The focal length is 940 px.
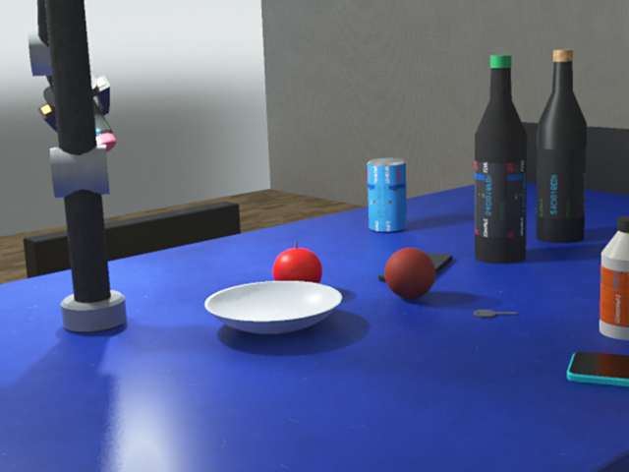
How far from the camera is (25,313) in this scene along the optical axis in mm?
1241

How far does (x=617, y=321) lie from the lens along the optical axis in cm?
104.6

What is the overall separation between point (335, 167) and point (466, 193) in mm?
4145

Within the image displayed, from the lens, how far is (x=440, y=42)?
17.054 feet

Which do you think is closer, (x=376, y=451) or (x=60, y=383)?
(x=376, y=451)

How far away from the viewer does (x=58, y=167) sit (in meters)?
1.104

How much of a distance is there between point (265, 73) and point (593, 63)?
8.587 feet

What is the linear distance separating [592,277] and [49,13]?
787mm

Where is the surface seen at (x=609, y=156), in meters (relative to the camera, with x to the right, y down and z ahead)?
(0.591, -0.158, 1.879)

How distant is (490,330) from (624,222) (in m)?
0.194

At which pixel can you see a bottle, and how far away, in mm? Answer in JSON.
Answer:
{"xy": [561, 159], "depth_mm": 1465}

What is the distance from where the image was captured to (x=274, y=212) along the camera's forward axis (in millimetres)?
5832

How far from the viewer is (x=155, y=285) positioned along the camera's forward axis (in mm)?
1347

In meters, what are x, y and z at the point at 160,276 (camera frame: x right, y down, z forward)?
(-0.228, 0.061, 1.394)

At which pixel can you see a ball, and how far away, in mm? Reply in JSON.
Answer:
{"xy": [410, 273], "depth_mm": 1197}

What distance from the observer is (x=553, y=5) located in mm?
4593

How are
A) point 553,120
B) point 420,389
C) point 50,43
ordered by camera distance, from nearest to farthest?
point 420,389 < point 50,43 < point 553,120

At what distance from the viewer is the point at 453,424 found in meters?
0.849

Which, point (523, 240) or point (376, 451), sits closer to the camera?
point (376, 451)
